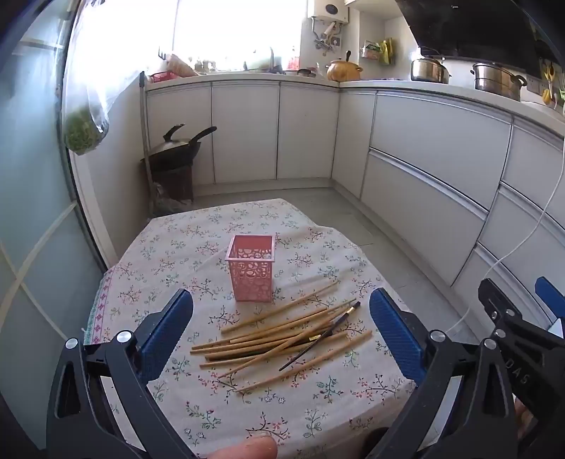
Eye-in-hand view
How long would the pink basket be if I held it up to a ruler?
11.9 centimetres

How wide do my fingers need to spread to hold the pink basket?
6.7 centimetres

Next: the cream floral-print cloth or the slender tan bamboo chopstick located at (367, 333), which is closer to the camera?
the cream floral-print cloth

